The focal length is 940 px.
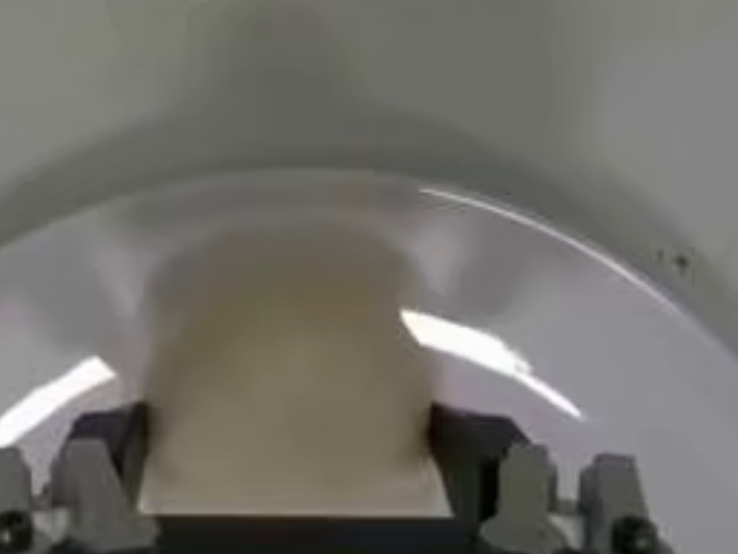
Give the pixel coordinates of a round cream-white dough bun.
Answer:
[291, 368]

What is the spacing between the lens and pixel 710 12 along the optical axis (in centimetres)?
28.2

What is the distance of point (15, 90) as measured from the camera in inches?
9.37

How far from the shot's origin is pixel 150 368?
0.233 metres

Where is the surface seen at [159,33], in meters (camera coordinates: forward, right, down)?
(0.246, -0.057, -0.066)

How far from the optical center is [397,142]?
0.862 ft

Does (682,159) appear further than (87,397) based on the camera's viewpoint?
Yes

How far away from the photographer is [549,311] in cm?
24.9

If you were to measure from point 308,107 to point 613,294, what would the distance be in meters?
0.093

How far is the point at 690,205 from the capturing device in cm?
28.3

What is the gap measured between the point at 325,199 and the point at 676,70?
0.384 feet

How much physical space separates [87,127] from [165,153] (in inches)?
0.86

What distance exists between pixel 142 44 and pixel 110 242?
2.34 inches

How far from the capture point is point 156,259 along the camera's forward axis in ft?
0.742

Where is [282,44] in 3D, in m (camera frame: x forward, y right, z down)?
(0.254, -0.024, -0.064)

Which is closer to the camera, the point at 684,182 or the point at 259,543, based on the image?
the point at 259,543

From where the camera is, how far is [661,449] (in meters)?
0.262
